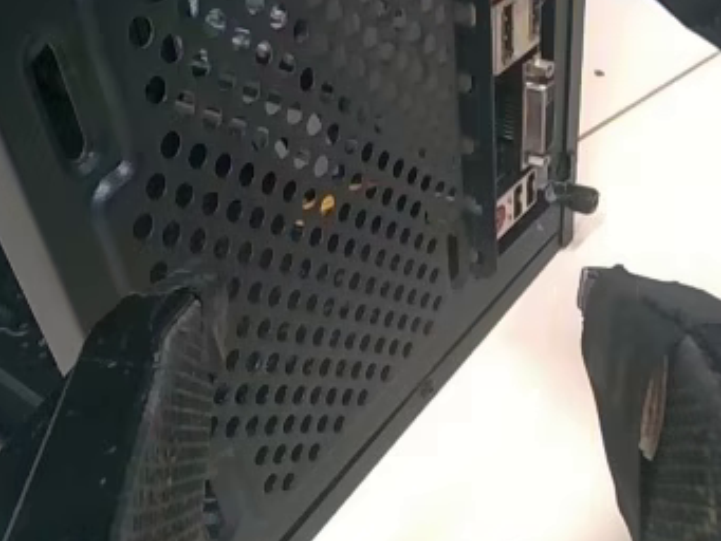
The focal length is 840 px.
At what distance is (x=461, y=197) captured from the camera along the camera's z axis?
22.9cm

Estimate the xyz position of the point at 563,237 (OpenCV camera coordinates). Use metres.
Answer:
(0.070, -0.012, 0.292)

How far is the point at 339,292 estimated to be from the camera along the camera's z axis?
19.3 cm

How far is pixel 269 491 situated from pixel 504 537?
6.2cm

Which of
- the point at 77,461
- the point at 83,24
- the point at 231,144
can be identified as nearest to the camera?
the point at 77,461

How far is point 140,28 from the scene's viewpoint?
0.417ft

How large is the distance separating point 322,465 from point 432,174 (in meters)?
0.078

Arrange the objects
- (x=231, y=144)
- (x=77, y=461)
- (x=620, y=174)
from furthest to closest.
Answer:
(x=620, y=174) → (x=231, y=144) → (x=77, y=461)

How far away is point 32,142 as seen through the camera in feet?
0.383

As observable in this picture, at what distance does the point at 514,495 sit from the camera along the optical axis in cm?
22.3

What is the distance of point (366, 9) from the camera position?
169mm

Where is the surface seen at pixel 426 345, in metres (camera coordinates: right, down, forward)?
(0.018, 0.021, 0.237)

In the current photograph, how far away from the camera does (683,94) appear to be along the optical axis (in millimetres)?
365

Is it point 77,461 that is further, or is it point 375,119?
point 375,119

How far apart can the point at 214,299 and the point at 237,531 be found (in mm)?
94

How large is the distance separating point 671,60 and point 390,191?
0.248m

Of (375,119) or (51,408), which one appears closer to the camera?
(51,408)

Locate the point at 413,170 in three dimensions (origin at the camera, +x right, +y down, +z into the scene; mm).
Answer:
(13, -25, 205)

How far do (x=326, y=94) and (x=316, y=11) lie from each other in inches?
0.70

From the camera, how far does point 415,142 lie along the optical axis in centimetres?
20.0

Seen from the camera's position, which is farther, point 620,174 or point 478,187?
point 620,174

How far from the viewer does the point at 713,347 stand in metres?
0.074

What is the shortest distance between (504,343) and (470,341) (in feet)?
0.041
